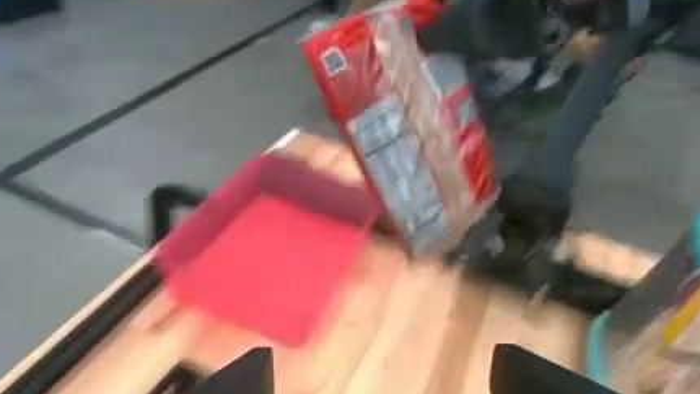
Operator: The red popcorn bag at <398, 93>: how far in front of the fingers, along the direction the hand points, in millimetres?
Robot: approx. 282 millimetres
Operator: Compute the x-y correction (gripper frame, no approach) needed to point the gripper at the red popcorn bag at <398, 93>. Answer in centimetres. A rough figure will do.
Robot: right by 3 centimetres, then up by 5 centimetres
